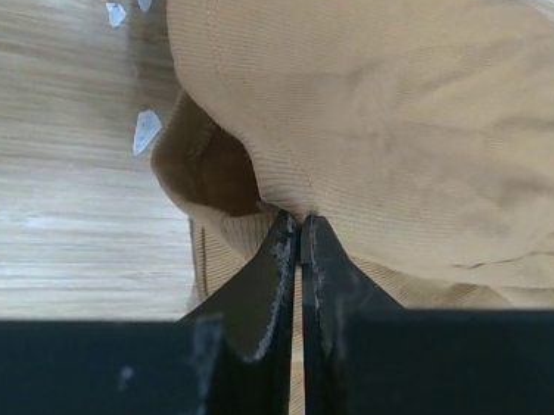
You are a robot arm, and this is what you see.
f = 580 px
From where the picture was taken, the surface at (445, 250) is about 268 millimeters away.
The z-distance from the camera to the surface at (224, 105) is 196 millimeters.
The surface at (81, 190) sits 204 millimeters from the camera.
Relative to the camera, the surface at (456, 205) sits at a depth of 265 millimeters.
With the surface at (183, 47) set to zero depth, the surface at (438, 106) sits at 57 millimeters.
The camera sees the surface at (380, 99) at a depth of 238 millimeters.
In the real scene, the surface at (224, 105) and the surface at (438, 106) are separated by 106 millimeters, point to point.
The estimated distance from the surface at (81, 190) to the surface at (183, 47) is 60 millimeters.
